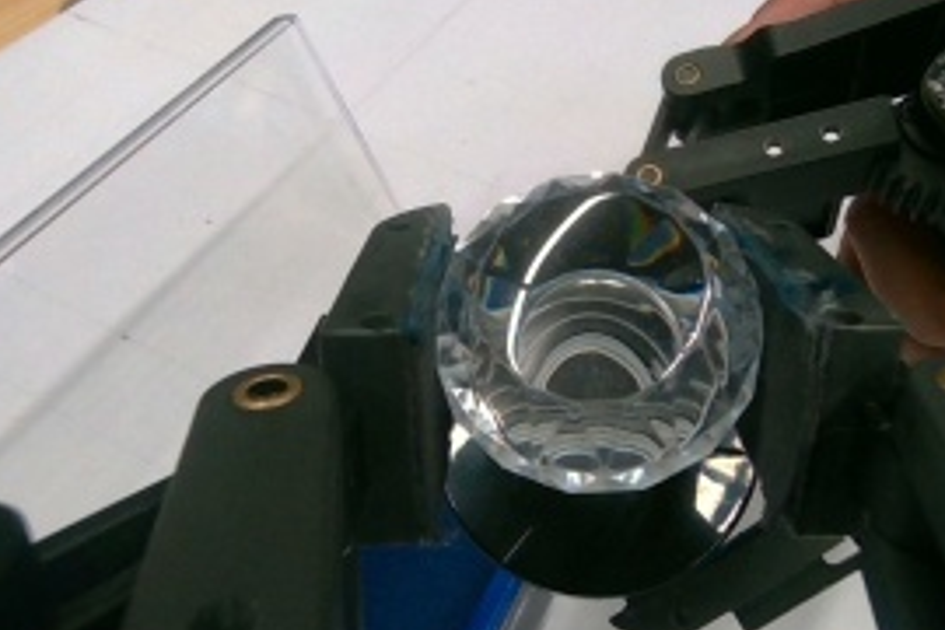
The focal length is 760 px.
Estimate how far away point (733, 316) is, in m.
0.094
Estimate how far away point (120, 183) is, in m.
0.171
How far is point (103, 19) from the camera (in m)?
0.341
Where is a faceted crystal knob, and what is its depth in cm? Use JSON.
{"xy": [600, 334], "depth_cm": 9.8}
